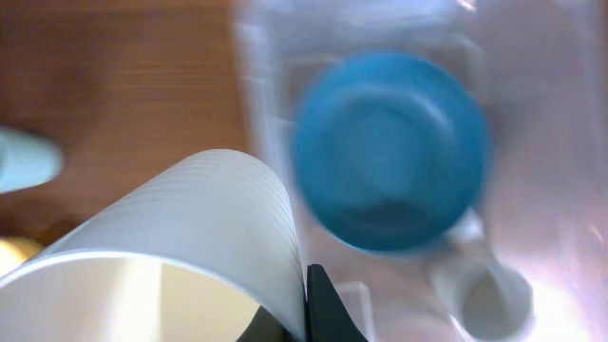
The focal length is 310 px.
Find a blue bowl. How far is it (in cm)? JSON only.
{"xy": [393, 137], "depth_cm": 35.7}
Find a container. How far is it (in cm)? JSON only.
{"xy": [518, 47], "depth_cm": 37.9}
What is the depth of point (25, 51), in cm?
38.6
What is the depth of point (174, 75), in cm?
38.4
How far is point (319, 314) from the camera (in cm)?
6.3
